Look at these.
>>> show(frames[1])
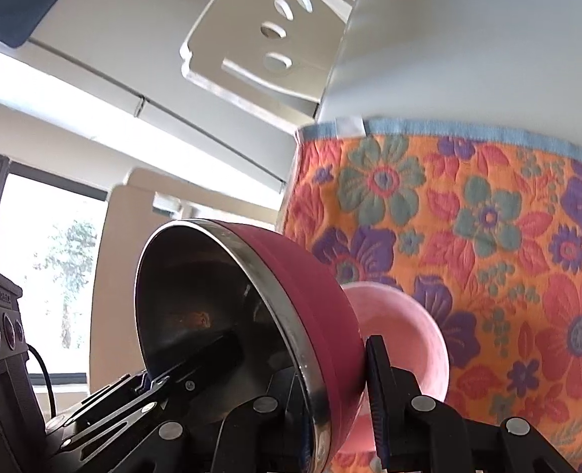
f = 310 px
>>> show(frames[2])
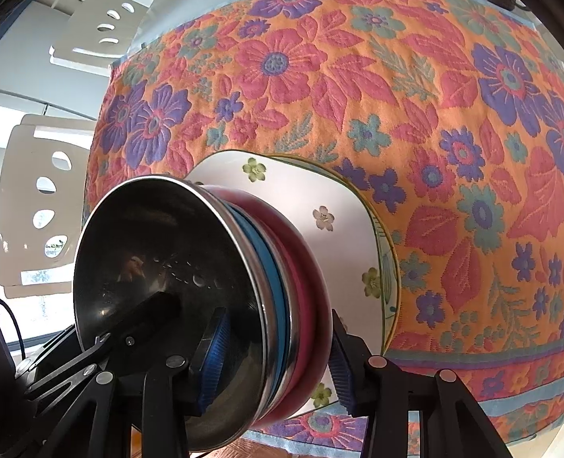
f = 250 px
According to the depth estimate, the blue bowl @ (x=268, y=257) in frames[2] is 8.5cm from the camera.
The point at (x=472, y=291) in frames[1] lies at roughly 23.6cm from the camera.
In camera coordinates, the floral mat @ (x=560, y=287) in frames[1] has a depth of 19.1cm.
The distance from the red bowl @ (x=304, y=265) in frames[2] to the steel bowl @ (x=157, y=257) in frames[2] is 8.6cm.
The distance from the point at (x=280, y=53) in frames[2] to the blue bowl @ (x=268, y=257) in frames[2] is 23.0cm.
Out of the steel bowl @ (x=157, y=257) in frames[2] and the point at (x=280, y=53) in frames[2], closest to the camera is the steel bowl @ (x=157, y=257) in frames[2].
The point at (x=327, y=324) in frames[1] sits 9.1cm from the camera.
